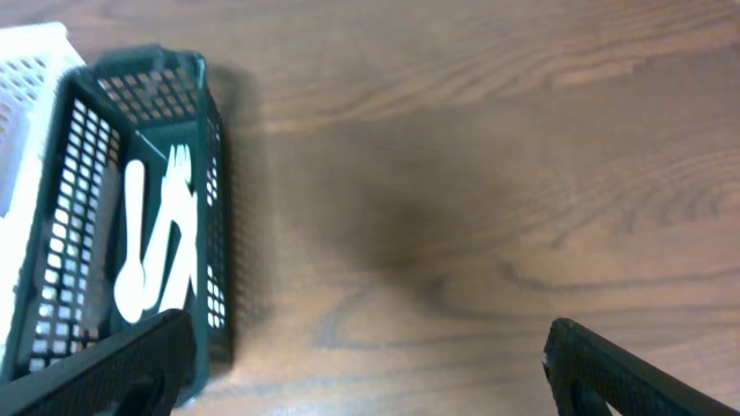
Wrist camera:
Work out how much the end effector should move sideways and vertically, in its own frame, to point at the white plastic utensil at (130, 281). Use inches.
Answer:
Move 8.3in left and 4.9in down.
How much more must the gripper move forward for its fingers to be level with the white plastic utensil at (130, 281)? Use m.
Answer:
Looks like 0.198m.
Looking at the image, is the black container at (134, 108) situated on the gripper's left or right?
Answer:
It's left for the black container at (134, 108).
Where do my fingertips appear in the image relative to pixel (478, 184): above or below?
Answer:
The fingertips appear below pixel (478, 184) in the image.
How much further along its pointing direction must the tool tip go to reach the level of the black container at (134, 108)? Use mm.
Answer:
That'd be 309mm.
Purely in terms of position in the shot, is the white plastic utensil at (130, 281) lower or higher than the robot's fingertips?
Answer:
The white plastic utensil at (130, 281) is higher in the shot.
